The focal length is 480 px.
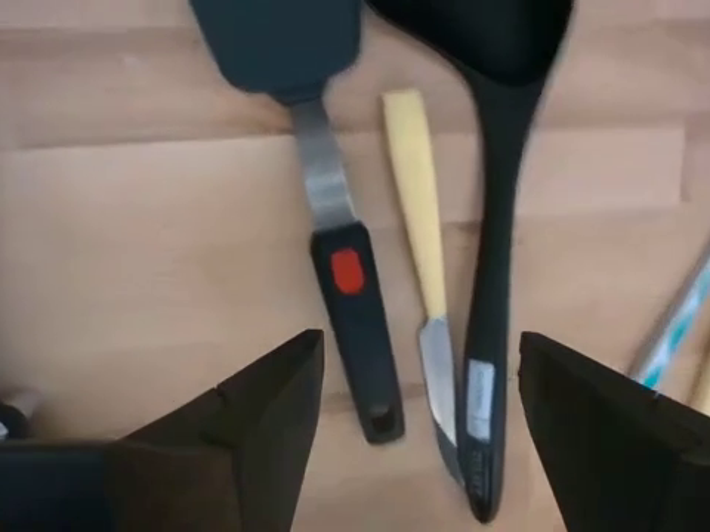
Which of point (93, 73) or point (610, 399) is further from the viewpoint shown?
point (93, 73)

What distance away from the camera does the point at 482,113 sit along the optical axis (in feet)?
0.731

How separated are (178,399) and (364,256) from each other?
119 mm

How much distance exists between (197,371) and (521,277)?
17.1 centimetres

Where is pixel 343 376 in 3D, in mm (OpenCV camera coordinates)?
(-5, 57, 248)

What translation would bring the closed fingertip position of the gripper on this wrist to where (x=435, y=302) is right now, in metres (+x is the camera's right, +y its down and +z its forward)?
(0.023, -0.001, 0.129)

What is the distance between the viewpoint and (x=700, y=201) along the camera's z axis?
0.830 feet

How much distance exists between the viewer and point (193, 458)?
0.053m

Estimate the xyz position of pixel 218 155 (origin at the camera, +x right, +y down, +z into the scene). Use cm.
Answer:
(-6.0, -4.9, 21.6)

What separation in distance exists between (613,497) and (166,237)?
20.1 centimetres

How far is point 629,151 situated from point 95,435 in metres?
0.303

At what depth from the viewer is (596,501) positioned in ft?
0.235

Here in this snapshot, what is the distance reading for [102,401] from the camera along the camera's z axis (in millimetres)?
234

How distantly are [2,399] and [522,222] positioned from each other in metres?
0.261

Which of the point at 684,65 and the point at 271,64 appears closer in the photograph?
the point at 271,64

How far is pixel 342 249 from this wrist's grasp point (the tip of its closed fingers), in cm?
10.4

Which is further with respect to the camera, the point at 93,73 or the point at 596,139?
the point at 596,139

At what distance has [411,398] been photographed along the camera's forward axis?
0.256 metres

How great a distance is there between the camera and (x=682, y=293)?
0.866 feet

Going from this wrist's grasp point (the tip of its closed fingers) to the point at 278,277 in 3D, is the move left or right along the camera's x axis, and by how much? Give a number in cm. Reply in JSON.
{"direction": "left", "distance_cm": 5.3}

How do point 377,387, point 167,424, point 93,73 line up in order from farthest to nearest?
point 377,387 > point 93,73 > point 167,424

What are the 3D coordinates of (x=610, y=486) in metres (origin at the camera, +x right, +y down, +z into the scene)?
(0.038, 0.033, 0.068)

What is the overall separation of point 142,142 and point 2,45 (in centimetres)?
6.0

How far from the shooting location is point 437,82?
220 millimetres

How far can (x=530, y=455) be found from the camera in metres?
0.276

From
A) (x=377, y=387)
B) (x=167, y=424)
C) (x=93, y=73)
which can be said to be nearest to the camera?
(x=167, y=424)

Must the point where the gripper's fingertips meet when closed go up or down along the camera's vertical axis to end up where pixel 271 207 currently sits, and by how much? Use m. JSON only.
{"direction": "up", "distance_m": 0.046}
